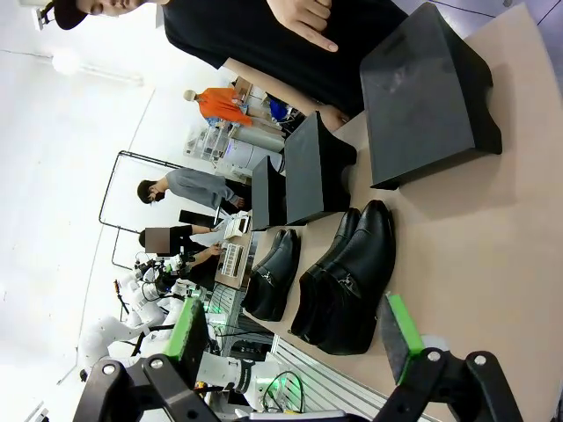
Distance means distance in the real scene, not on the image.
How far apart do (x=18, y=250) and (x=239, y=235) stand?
368.5 centimetres

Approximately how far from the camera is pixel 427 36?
374 millimetres

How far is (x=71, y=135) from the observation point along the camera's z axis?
4178mm

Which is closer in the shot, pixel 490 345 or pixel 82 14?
pixel 490 345

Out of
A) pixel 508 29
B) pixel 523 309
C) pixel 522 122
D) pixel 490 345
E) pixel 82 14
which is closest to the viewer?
pixel 523 309

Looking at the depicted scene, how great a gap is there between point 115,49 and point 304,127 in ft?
17.056

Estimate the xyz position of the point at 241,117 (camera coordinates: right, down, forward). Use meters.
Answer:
(-0.582, -1.421, 4.347)

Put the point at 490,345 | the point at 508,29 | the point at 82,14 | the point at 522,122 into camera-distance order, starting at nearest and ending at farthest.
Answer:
1. the point at 490,345
2. the point at 522,122
3. the point at 508,29
4. the point at 82,14

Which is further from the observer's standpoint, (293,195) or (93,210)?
(93,210)

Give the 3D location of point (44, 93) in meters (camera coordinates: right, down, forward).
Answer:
(-4.033, -2.100, 4.023)

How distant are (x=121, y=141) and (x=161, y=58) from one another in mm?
1535

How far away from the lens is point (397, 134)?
0.455m

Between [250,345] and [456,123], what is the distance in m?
2.088

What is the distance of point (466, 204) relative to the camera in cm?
38.3

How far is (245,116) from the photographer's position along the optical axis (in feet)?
14.298

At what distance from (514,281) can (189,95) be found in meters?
4.988

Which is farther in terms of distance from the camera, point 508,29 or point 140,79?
point 140,79

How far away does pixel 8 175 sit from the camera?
3563mm

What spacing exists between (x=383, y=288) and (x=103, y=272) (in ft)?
15.143

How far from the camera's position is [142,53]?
14.570ft

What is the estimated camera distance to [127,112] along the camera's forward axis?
4.706 m

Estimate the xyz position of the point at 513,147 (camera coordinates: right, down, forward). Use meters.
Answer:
(0.291, -0.089, 0.321)

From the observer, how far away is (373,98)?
511 mm
